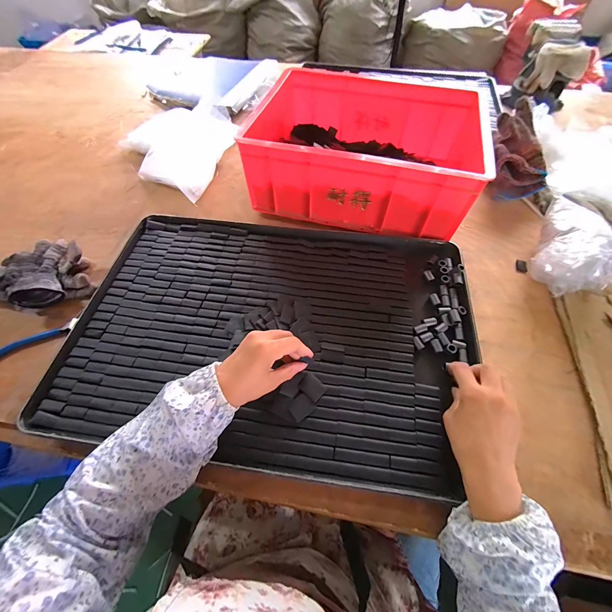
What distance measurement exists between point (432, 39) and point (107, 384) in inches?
96.62

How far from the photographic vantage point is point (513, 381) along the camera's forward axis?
402 millimetres

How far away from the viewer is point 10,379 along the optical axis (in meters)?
0.408

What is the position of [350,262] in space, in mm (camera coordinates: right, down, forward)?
(80, -77, 501)

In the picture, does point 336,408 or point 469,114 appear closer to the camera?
point 336,408

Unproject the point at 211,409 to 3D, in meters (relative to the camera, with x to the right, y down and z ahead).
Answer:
(-0.099, 0.109, 0.296)

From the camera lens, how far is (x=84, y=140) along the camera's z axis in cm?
71.9

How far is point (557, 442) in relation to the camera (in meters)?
0.357

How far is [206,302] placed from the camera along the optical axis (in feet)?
1.486

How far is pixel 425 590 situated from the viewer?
44.8cm

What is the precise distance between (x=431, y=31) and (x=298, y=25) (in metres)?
0.828

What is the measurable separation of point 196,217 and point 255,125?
0.671 feet

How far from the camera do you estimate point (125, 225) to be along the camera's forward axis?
567mm

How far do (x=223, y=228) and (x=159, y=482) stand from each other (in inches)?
16.20

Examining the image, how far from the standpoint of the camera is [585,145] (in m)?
0.675

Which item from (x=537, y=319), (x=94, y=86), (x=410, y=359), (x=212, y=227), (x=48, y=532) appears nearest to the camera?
(x=48, y=532)

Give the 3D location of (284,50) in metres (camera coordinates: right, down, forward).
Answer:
(-0.144, -1.706, 1.883)

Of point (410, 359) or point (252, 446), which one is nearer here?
point (252, 446)

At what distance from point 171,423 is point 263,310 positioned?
19.2cm

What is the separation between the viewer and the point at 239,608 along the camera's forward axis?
0.772ft

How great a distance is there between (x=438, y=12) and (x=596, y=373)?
7.940 feet

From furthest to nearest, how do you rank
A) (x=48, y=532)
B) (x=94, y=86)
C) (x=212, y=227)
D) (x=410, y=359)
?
(x=94, y=86)
(x=212, y=227)
(x=410, y=359)
(x=48, y=532)
